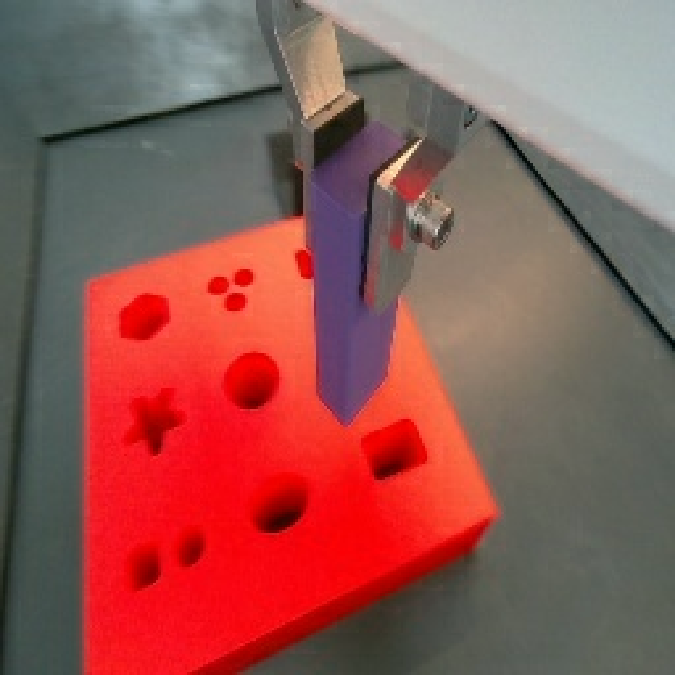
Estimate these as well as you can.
Operator: Depth difference? the spot at pixel (491, 578) vs. the spot at pixel (410, 164).
Robot: With the spot at pixel (410, 164) set to zero depth, the spot at pixel (491, 578) sits at 6.3 inches.
Operator: Check which of the spot at pixel (199, 307) and the spot at pixel (112, 636) is farther from the camera.
Robot: Looking at the spot at pixel (199, 307) and the spot at pixel (112, 636), the one further back is the spot at pixel (199, 307).
Operator: distance camera the spot at pixel (481, 217)
Robot: Measured from the camera, the spot at pixel (481, 217) is 17.2 inches away.
Operator: What is the depth value of the spot at pixel (454, 30)?
Robot: The spot at pixel (454, 30) sits 2.7 inches from the camera.
Operator: Say the depth of the spot at pixel (296, 460).
Robot: The spot at pixel (296, 460) has a depth from the camera of 10.0 inches.
Operator: So how far is the spot at pixel (296, 460) from the spot at pixel (199, 307)?
Robot: Between the spot at pixel (296, 460) and the spot at pixel (199, 307), the distance is 4.7 inches.
Operator: The spot at pixel (454, 30) from the spot at pixel (491, 578), distance?
Robot: Going straight from the spot at pixel (454, 30) to the spot at pixel (491, 578) covers 10.6 inches.
